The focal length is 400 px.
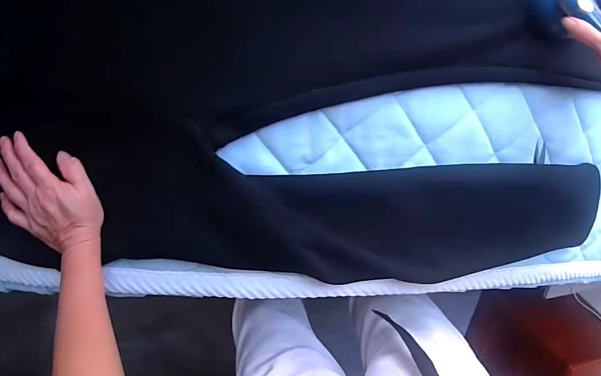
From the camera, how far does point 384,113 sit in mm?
406

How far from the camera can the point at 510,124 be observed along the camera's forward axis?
16.95 inches

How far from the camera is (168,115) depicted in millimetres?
357

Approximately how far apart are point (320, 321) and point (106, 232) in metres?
0.566

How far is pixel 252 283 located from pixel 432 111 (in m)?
0.281

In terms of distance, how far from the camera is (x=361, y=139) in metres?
0.420

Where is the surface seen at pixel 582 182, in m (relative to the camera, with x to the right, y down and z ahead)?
(0.385, -0.021, 0.452)

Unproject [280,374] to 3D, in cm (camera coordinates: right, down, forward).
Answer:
(-3.3, 25.0, 49.9)

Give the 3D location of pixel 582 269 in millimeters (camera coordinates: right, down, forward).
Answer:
(481, 127, 548)

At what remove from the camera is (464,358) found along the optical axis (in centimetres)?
48.7

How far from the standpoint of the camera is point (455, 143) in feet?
1.410

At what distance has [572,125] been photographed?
446 millimetres

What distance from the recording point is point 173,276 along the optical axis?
0.438 m

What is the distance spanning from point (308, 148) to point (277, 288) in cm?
17.0

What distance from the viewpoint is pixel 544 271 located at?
1.737 ft

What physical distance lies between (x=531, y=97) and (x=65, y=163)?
53.3cm
